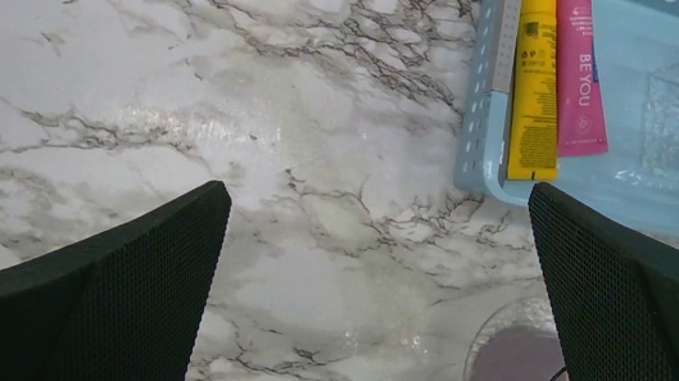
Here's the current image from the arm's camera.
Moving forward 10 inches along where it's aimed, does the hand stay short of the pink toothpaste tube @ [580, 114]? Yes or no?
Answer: no
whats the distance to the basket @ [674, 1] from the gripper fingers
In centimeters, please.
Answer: 39.4 centimeters
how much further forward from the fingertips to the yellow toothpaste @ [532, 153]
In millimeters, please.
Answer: 152 millimeters
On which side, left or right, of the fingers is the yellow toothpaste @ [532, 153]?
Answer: right
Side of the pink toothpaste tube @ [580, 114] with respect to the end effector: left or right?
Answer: right
